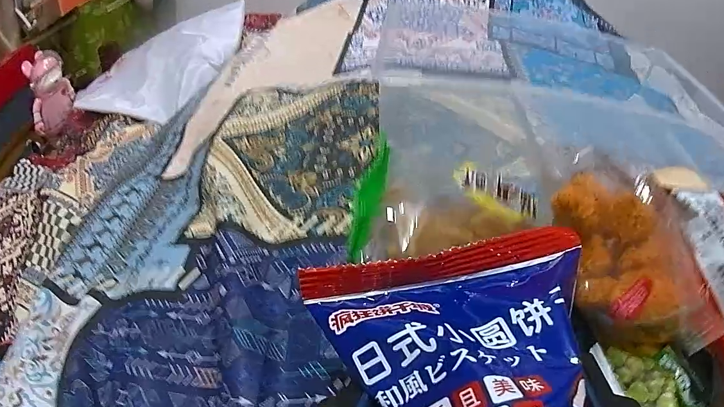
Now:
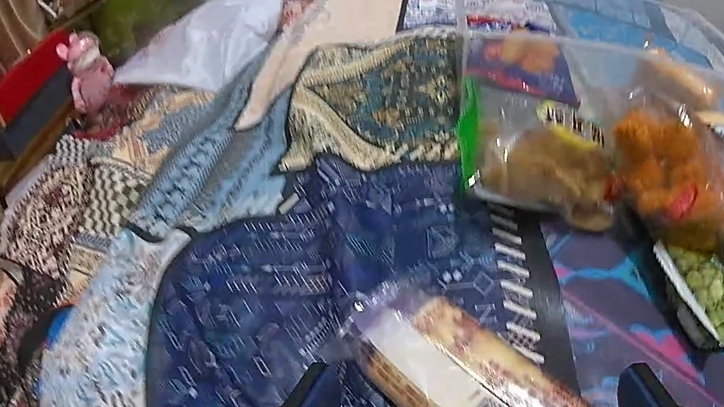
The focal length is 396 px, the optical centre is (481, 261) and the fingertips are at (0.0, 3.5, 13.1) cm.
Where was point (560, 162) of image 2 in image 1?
[479, 237]
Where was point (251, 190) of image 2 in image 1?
[157, 258]
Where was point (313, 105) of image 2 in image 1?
[226, 162]
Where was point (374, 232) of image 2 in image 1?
[265, 322]
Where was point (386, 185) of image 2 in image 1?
[286, 264]
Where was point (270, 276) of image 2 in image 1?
[165, 363]
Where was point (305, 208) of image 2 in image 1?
[204, 286]
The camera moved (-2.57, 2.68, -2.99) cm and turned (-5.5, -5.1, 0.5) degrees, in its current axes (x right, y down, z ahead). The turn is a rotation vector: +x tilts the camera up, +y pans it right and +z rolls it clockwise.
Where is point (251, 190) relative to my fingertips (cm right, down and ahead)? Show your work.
Match in image 1: (157, 258)
Lens distortion: too large to triangulate
Depth by eye ≈ 21.3 cm
Right of the camera ≈ -14.2 cm
Down from the camera ≈ -4.4 cm
From the fingertips = (right, down, depth) - fingertips = (-14.2, -4.4, 21.3) - (0.0, 3.5, 13.1) = (-14.2, -7.9, 8.2) cm
Between the fingers? no
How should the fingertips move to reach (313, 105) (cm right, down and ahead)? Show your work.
Match in image 1: (226, 162)
Lens distortion: too large to triangulate
Depth by eye ≈ 24.2 cm
Right of the camera ≈ -11.7 cm
Down from the camera ≈ -10.8 cm
From the fingertips = (right, down, depth) - fingertips = (-11.7, -10.8, 24.2) - (0.0, 3.5, 13.1) = (-11.7, -14.3, 11.1) cm
Between the fingers? no
